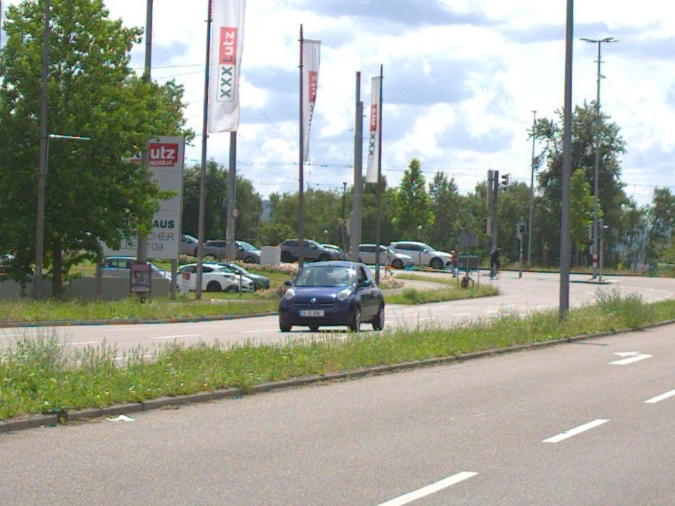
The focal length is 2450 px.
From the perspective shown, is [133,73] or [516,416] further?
[133,73]

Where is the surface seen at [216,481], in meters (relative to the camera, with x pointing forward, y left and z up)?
(15.68, 0.77, -1.46)

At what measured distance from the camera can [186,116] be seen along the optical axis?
247 feet

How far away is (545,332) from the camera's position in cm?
4018

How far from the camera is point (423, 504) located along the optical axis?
592 inches

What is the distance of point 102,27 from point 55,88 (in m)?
2.48

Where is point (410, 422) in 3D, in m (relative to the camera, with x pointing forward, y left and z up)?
(21.55, -0.64, -1.48)

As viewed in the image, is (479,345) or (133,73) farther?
(133,73)

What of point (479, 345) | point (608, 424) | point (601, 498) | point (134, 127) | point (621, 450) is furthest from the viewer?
point (134, 127)

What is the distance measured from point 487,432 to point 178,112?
5560 cm

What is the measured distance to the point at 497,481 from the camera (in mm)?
16644

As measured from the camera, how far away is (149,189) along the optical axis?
7340 centimetres

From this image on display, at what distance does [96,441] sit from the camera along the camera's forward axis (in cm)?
1786

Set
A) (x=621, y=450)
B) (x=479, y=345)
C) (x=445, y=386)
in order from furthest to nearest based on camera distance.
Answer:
(x=479, y=345)
(x=445, y=386)
(x=621, y=450)

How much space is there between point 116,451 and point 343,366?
1042cm

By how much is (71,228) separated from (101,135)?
2.98m

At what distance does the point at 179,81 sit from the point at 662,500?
200 feet

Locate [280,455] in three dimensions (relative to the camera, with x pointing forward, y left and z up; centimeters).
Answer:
(1753, 41, -145)

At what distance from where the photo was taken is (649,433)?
2143 centimetres

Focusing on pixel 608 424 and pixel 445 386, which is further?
pixel 445 386

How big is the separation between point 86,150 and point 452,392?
47.8 metres

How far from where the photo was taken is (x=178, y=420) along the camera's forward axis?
20.4 m

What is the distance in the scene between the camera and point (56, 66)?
72.9m
